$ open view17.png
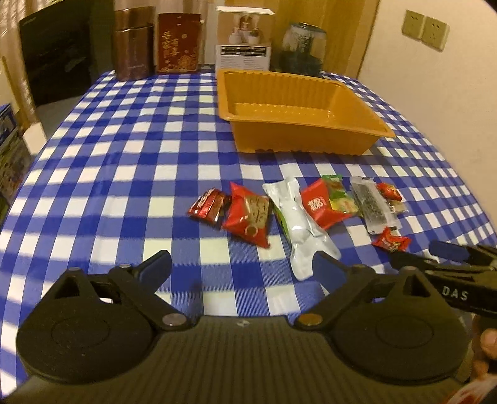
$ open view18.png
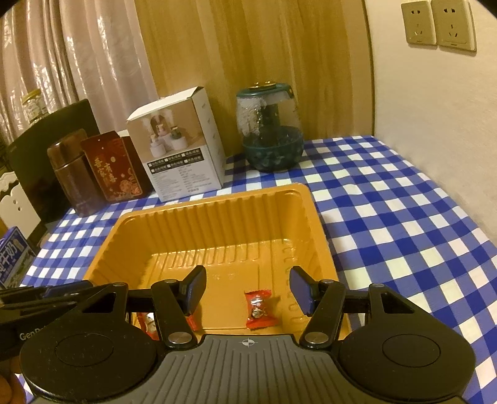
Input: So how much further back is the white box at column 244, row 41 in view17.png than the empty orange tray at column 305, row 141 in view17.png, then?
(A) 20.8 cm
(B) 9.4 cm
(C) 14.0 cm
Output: (C)
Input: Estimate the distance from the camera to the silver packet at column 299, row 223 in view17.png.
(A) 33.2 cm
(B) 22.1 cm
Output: (B)
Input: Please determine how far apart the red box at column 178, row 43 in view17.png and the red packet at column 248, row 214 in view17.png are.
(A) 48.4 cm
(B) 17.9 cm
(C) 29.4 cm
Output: (A)
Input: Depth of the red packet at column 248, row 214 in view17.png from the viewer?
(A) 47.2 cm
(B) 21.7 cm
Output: (B)
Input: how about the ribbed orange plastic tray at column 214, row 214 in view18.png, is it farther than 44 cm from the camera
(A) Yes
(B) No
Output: (B)
